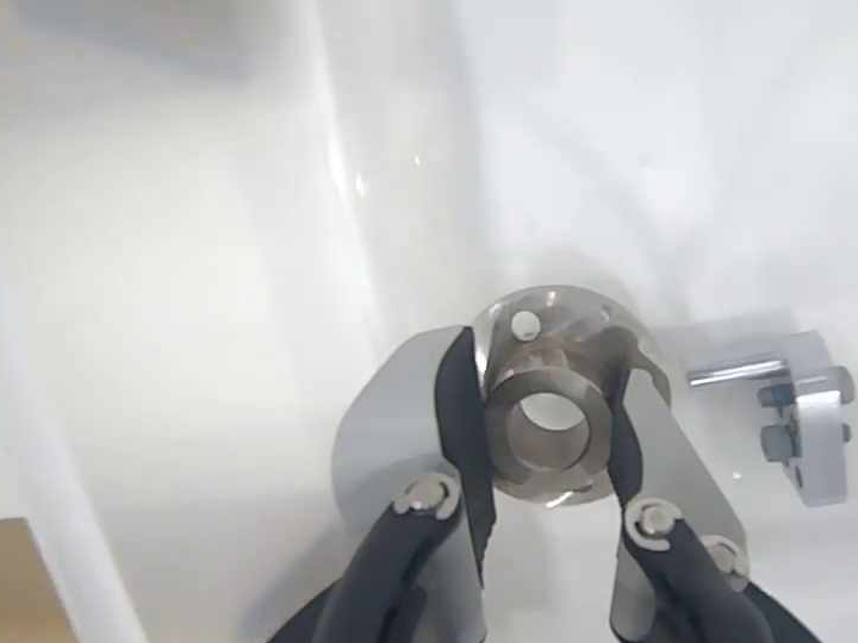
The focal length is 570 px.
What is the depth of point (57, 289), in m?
0.080
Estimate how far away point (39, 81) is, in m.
0.079
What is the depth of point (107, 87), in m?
0.091
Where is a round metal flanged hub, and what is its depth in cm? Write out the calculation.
Location: (552, 351)
Opposite edges: (563, 286), (588, 500)
Size in pixels = √((588 − 563)² + (500 − 286)²) = 215 px
Actual size ≈ 5.1 cm
Distance = focal length × actual size / size in pixels = 570 × 5.1 / 215 = 13.5 cm
